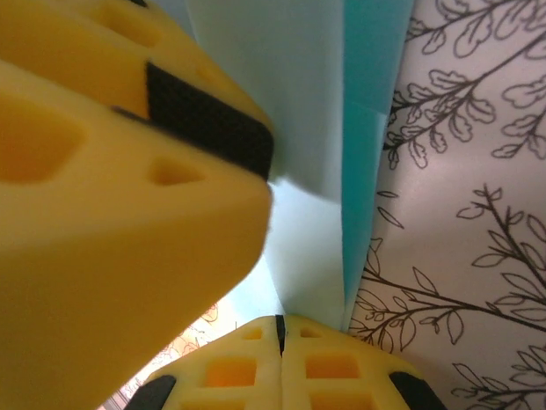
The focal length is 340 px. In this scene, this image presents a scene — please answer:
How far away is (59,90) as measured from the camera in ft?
0.115

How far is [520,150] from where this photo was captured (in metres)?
0.047

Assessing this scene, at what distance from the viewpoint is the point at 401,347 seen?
71 mm

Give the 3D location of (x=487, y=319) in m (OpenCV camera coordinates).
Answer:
(0.037, 0.020, 0.057)

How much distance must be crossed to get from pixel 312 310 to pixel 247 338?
17 millimetres

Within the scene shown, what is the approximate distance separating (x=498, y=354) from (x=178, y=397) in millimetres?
55

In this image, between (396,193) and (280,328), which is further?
(280,328)

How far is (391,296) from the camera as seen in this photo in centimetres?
6.9

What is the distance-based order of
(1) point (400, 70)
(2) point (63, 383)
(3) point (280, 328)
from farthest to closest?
(3) point (280, 328) > (1) point (400, 70) > (2) point (63, 383)

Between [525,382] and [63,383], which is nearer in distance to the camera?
[63,383]

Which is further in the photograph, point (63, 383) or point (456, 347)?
point (456, 347)

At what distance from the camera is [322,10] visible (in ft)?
0.166

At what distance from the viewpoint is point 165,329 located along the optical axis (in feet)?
0.137

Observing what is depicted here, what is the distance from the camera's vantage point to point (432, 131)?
53mm

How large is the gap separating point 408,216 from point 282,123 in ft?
0.092

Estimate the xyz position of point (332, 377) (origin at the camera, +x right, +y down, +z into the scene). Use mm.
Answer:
(13, 36, 72)

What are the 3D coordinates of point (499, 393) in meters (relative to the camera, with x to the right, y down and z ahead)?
(0.041, 0.034, 0.060)

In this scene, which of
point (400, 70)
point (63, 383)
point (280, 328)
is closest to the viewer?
point (63, 383)

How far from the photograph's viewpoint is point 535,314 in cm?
5.2

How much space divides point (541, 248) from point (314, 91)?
0.041 metres

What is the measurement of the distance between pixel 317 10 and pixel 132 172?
0.038 meters

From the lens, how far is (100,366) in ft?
0.119
